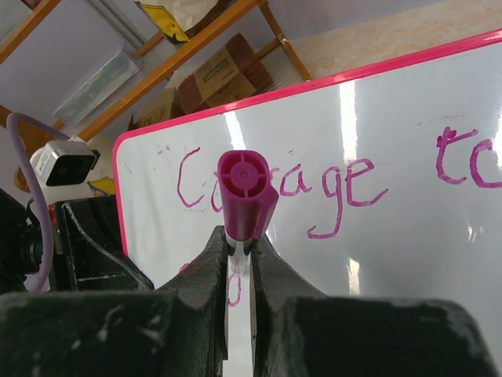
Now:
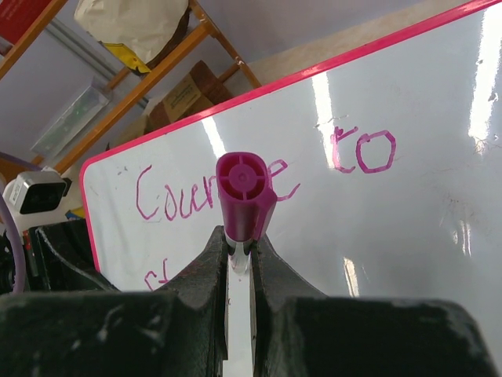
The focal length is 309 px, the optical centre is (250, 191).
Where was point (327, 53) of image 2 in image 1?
[381, 36]
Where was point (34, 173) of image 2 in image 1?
[62, 142]
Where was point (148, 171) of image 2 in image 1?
[195, 154]
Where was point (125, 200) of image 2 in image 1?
[163, 183]
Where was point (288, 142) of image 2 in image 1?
[378, 140]
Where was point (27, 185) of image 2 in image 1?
[56, 156]
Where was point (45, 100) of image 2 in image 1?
[68, 62]
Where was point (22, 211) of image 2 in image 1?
[48, 183]
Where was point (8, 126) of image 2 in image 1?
[29, 87]
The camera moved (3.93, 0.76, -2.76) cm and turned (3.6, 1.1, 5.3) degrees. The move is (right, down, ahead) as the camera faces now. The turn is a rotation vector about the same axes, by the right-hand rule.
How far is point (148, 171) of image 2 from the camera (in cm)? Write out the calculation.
Same point in image 1: (195, 154)
Lens distortion: small
With the camera's turn undone = (195, 154) rotated by (-3.6, -1.1, -5.3) degrees = (187, 179)
Parallax in x = 187 - 148 = 39 px
Pixels from centre = 187 - 250 = -63 px
Depth = (focal length · move right - pixels from centre · move ahead) / parallax = (309 · 3.93 - (-63) · (-2.76)) / 39 = (1214.37 - 173.88) / 39 = 1040.49 / 39 = 26.7 cm
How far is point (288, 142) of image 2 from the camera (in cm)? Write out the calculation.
Same point in image 1: (378, 140)
Lens distortion: small
With the camera's turn undone = (378, 140) rotated by (-3.6, -1.1, -5.3) degrees = (366, 149)
Parallax in x = 366 - 288 = 78 px
Pixels from centre = 366 - 250 = 116 px
Depth = (focal length · move right - pixels from centre · move ahead) / parallax = (309 · 3.93 - 116 · (-2.76)) / 78 = (1214.37 - (-320.16)) / 78 = 1534.53 / 78 = 19.7 cm
